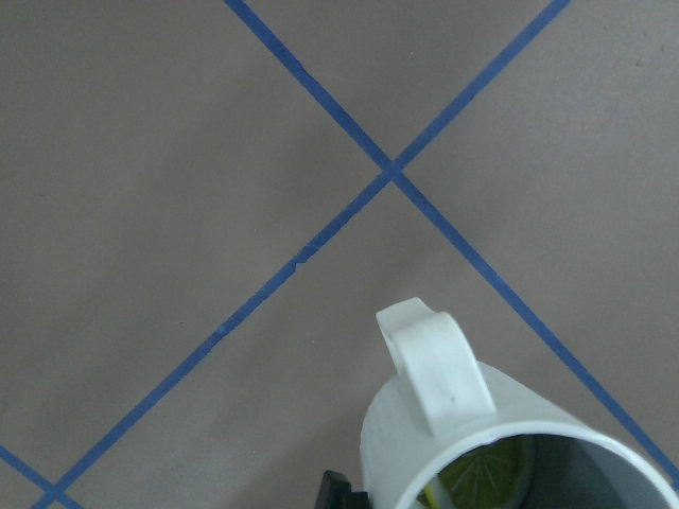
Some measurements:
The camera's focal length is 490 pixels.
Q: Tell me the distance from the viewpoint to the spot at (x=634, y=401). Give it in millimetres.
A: 426 millimetres
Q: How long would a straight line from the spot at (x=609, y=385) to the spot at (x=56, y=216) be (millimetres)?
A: 468 millimetres
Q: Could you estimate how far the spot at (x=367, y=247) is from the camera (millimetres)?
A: 386 millimetres
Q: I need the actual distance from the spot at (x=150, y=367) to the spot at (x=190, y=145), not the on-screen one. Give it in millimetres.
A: 180 millimetres
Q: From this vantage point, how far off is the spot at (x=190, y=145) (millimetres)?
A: 364 millimetres
